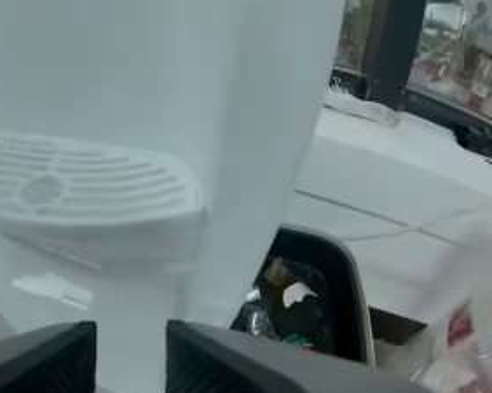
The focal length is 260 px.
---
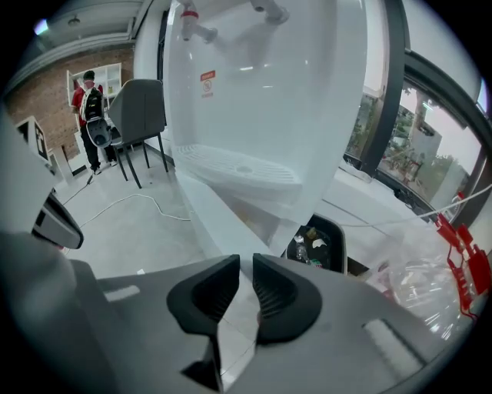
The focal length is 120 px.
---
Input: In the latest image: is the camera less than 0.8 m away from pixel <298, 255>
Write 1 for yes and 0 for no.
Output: 1
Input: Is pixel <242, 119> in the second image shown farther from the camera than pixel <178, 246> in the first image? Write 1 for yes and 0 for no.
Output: 1
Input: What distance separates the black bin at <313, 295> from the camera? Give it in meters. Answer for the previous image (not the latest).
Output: about 0.442 m
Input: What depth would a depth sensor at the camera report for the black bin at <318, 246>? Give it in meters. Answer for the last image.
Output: about 0.378 m
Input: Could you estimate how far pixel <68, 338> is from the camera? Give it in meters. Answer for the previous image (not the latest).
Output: about 0.075 m
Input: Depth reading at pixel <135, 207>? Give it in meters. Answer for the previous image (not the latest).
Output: about 0.090 m
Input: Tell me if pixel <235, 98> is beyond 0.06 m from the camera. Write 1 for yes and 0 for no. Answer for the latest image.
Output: 1
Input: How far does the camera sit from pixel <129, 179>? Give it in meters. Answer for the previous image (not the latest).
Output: about 0.100 m
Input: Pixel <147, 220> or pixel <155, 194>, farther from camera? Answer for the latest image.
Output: pixel <155, 194>
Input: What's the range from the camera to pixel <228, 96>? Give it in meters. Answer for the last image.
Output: about 0.131 m
